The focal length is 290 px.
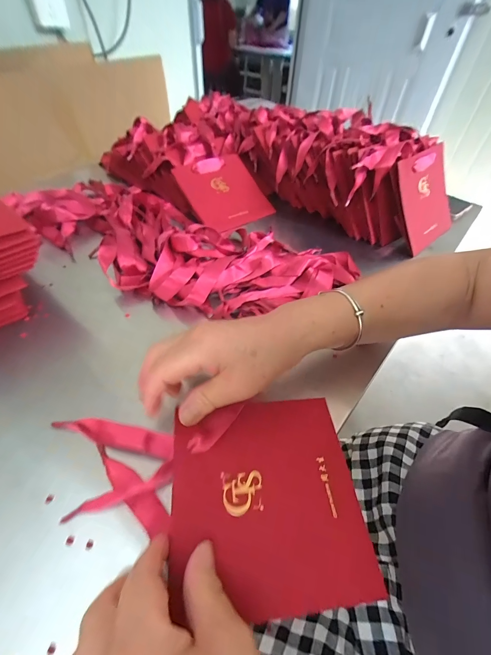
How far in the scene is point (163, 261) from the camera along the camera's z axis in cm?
36.7

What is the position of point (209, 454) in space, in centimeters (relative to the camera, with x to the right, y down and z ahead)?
(-2.9, 10.0, 22.6)

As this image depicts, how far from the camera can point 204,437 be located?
0.232 meters

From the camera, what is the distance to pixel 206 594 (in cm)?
15.6

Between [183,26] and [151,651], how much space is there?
156.5cm

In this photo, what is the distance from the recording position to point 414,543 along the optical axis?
0.896 ft

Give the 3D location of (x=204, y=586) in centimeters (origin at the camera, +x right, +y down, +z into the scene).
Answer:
(-2.3, 14.5, 16.0)

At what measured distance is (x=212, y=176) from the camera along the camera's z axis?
503 millimetres

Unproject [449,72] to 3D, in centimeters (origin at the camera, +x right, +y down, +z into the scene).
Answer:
(109.8, -136.8, 153.1)

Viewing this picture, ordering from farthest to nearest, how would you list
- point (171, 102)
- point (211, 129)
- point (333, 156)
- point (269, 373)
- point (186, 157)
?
point (171, 102) > point (211, 129) > point (186, 157) > point (333, 156) > point (269, 373)

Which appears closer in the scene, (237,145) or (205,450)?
(205,450)

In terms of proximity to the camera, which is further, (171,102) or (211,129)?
(171,102)

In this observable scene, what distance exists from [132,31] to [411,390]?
6.069ft

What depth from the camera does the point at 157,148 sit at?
1.682ft

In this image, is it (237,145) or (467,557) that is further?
(237,145)

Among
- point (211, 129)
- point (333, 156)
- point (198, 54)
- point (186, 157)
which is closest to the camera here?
point (333, 156)

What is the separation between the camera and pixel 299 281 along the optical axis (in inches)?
14.36

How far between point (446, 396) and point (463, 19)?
2.074 metres

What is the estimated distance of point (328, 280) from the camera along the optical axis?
0.362 metres

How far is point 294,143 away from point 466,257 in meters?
0.371

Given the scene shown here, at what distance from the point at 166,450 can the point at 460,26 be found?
2.574 meters

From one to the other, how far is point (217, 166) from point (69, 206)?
10.15 inches

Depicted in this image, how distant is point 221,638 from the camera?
5.38 inches
